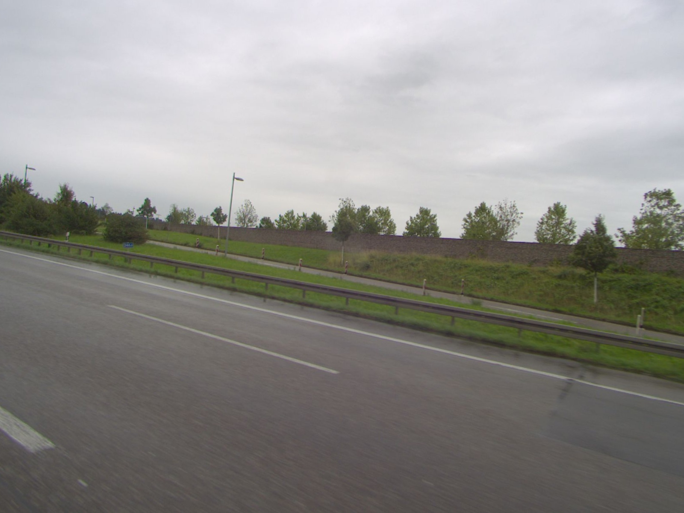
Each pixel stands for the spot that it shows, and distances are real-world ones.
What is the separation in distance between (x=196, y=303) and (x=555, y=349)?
9.64m

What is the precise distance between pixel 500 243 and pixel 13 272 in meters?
33.1

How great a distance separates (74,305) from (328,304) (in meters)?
7.82

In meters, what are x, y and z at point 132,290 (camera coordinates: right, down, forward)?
(-6.20, 0.98, 12.76)

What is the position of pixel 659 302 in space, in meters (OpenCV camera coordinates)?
(19.45, 2.70, 24.98)

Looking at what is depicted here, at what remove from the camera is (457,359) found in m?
8.34

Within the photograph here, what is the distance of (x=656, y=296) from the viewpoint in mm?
25169

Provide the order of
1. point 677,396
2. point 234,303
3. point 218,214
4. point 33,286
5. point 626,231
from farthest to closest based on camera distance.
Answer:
1. point 218,214
2. point 626,231
3. point 234,303
4. point 33,286
5. point 677,396

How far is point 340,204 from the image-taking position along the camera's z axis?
52.8 meters

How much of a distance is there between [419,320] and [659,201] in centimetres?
3301

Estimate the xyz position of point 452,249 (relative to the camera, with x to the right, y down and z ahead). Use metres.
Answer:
(10.43, -0.63, 39.40)

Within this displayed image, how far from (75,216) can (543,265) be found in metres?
40.2

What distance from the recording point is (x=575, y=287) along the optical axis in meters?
28.6

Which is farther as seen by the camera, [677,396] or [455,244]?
[455,244]

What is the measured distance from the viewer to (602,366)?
397 inches

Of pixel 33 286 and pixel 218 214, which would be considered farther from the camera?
pixel 218 214

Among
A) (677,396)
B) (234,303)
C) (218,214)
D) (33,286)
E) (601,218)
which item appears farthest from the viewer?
(218,214)

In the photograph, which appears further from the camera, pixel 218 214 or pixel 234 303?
pixel 218 214

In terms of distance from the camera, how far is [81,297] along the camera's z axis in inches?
399

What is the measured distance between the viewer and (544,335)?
1371 cm

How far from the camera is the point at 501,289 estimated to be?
101 ft

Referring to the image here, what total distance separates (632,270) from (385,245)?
2261 cm

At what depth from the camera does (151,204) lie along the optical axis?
71075mm
